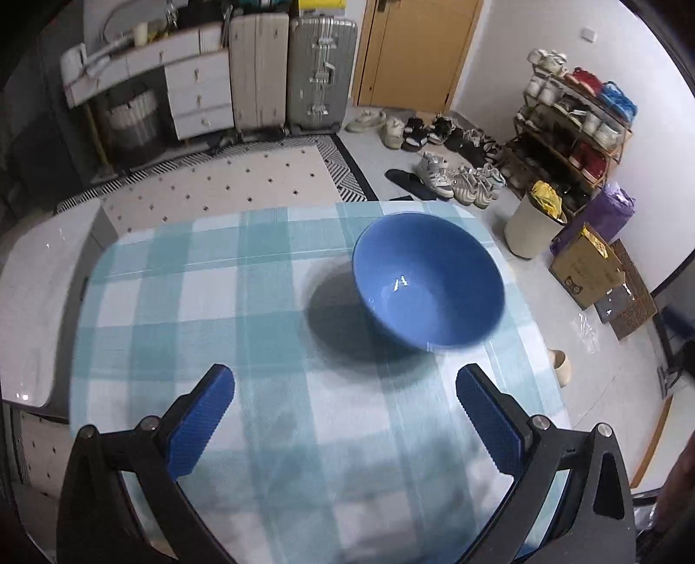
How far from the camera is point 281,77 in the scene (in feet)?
3.440

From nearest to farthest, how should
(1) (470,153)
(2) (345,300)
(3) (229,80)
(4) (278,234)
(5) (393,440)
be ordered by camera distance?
(5) (393,440) < (2) (345,300) < (4) (278,234) < (3) (229,80) < (1) (470,153)

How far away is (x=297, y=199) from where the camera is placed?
106.9 centimetres

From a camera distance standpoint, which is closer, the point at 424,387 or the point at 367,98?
the point at 424,387

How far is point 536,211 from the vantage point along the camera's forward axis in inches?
33.78

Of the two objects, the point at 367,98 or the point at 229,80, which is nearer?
the point at 229,80

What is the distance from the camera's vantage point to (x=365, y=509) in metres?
0.199

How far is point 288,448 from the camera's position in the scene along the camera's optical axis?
0.227m

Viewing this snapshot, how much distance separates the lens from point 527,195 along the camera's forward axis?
0.891 meters

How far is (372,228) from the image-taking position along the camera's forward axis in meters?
0.274

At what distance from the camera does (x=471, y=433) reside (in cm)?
25.2

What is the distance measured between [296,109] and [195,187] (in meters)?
0.713

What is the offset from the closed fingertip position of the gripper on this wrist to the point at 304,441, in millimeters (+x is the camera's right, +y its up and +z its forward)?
(-41, -118, 103)

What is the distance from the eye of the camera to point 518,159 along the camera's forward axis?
1247 mm

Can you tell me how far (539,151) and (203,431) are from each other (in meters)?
1.856

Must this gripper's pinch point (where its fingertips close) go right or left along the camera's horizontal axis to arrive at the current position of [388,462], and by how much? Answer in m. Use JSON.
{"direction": "right", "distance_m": 0.044}

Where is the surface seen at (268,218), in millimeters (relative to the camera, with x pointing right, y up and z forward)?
(-116, 105, 379)

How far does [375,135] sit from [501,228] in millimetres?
956

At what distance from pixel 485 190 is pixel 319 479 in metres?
1.355

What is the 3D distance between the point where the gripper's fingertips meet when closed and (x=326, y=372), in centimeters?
15.7

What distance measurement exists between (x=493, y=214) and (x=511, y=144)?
24.72 inches

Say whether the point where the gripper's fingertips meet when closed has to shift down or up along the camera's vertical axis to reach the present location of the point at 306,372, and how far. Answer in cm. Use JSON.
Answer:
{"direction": "down", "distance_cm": 5.5}

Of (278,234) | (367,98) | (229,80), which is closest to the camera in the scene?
(278,234)

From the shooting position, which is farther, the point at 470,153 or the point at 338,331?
the point at 470,153

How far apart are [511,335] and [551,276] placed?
108.2 centimetres

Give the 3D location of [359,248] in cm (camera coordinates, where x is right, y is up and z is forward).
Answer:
(1.3, 3.9, 25.6)

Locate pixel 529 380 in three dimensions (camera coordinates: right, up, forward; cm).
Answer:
(25.8, -13.0, 29.2)
